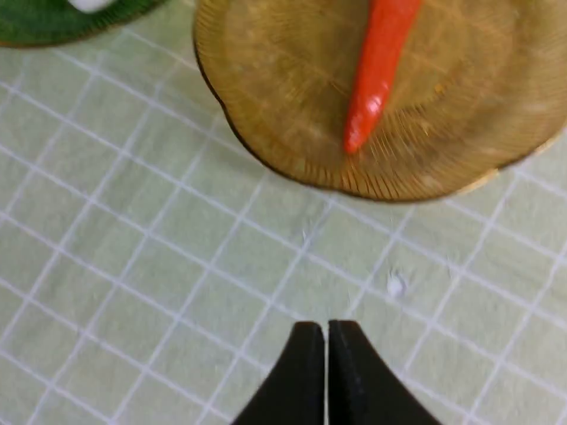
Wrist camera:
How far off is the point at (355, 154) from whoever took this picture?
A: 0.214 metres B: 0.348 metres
B: 0.348 metres
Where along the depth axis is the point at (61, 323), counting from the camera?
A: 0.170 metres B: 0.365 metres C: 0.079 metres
B: 0.365 metres
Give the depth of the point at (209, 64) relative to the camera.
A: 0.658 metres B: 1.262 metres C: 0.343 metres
C: 0.343 metres
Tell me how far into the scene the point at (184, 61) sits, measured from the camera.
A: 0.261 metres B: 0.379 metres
B: 0.379 metres
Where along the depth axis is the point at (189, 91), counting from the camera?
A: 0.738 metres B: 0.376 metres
B: 0.376 metres
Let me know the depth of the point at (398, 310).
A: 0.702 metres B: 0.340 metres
B: 0.340 metres
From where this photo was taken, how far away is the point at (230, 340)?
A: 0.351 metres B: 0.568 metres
A: 0.351 metres
